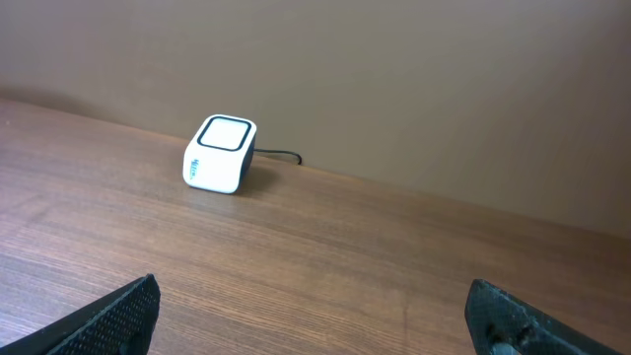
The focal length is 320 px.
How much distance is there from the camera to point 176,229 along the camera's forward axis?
1.315ft

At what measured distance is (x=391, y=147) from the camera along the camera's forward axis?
60.0cm

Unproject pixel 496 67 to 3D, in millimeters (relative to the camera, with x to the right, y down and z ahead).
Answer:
(297, -176, 513)

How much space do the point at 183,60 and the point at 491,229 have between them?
0.632 metres

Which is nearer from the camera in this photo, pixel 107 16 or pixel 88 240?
pixel 88 240

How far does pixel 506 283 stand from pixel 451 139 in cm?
26.2

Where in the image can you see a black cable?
(281,151)

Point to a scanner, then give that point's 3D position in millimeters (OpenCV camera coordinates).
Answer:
[221, 154], at (-137, -33, 482)

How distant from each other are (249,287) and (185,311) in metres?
0.066

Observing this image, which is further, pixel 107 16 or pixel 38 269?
pixel 107 16

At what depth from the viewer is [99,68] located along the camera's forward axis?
0.645 metres

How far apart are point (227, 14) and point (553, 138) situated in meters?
0.602

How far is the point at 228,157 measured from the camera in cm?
48.1

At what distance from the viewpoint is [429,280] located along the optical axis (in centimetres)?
39.2

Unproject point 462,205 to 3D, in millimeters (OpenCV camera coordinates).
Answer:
(283, 55, 599)

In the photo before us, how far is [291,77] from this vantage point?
0.582 m

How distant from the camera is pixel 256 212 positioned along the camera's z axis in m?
0.465

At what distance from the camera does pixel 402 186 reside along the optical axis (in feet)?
2.060
